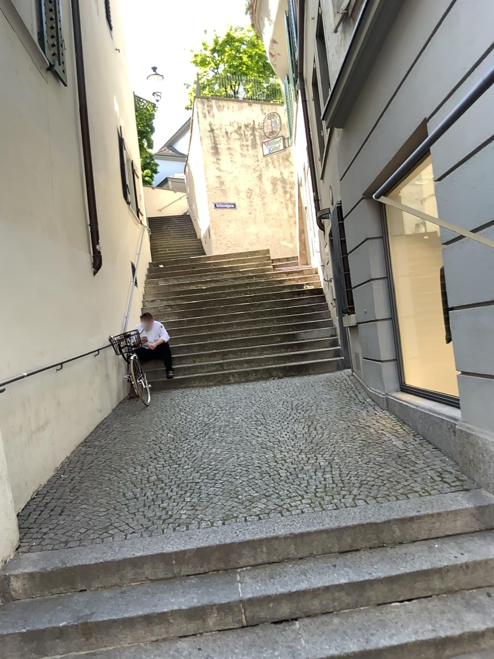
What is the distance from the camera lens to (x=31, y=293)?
4.36 metres

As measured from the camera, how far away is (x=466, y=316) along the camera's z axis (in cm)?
327

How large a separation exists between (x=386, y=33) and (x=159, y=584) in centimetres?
396

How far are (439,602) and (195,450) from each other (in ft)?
8.20

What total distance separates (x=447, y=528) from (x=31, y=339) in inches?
125

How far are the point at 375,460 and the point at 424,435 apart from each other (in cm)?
54

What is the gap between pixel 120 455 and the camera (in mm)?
4723

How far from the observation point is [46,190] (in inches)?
196

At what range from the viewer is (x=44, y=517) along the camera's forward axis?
11.4ft

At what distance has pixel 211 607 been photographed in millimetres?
2557

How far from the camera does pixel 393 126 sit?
4.04m

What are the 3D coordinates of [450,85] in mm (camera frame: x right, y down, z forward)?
(1103, -1323, 2994)

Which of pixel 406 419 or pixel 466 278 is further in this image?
pixel 406 419

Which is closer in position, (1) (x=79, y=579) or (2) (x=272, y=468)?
(1) (x=79, y=579)

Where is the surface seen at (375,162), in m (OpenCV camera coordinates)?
(1.06, -1.38, 4.57)

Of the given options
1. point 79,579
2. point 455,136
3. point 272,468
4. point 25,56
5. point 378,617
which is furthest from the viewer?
point 25,56

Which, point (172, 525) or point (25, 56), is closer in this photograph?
point (172, 525)

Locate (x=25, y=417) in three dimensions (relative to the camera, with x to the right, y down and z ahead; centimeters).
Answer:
(-156, 63, 385)

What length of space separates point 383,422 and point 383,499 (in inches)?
73.9

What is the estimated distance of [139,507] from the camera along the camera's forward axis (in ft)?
11.4

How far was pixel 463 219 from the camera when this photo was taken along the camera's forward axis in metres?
3.08

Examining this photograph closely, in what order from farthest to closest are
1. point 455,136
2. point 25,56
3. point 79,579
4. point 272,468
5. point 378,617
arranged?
point 25,56 → point 272,468 → point 455,136 → point 79,579 → point 378,617

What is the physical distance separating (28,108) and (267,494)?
144 inches
